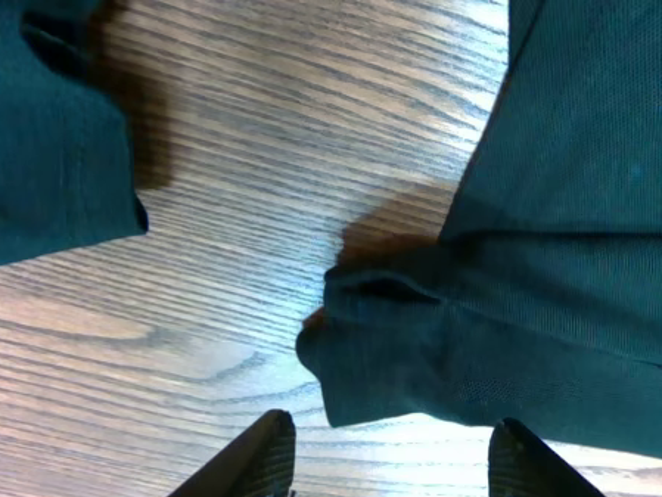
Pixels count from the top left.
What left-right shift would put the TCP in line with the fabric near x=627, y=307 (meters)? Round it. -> Close to 0.07 m to the right.
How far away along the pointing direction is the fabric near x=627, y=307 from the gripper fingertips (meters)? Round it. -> 0.06 m more.
